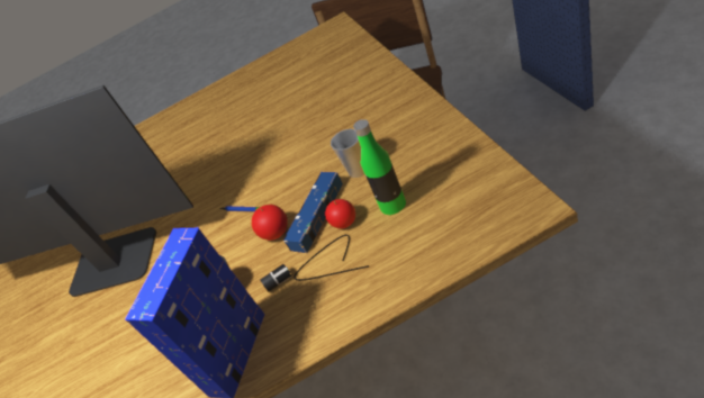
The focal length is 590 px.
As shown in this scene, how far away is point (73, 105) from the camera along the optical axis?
1.141 metres

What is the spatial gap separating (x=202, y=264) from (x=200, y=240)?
4.3cm

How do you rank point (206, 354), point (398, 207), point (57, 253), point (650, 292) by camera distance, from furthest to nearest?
point (650, 292) → point (57, 253) → point (398, 207) → point (206, 354)

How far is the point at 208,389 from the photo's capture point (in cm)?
106.2

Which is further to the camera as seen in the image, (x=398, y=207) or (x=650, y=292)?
(x=650, y=292)

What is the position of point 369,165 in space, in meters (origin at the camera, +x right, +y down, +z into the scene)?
(0.034, -0.066, 1.180)

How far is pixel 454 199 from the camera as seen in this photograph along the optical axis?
1.246 meters

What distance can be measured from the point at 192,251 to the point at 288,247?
1.064 feet

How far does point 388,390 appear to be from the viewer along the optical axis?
6.642 feet

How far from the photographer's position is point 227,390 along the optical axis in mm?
1060

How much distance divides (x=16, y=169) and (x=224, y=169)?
1.676 ft

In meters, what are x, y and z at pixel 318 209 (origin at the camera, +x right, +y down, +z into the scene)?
(-0.074, 0.024, 1.304)

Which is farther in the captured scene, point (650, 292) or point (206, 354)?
point (650, 292)

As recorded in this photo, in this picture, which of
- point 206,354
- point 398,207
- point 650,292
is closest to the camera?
point 206,354

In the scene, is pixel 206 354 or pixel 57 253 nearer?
pixel 206 354

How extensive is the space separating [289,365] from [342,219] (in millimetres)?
328

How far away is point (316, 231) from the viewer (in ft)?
4.269

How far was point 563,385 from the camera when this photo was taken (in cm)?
185.1

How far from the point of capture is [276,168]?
1522 mm

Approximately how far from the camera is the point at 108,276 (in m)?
1.423

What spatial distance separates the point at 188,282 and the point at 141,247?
1.792 feet

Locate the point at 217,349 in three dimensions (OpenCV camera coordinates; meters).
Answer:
(-0.241, 0.269, 1.039)

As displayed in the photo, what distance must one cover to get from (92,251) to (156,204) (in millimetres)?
217
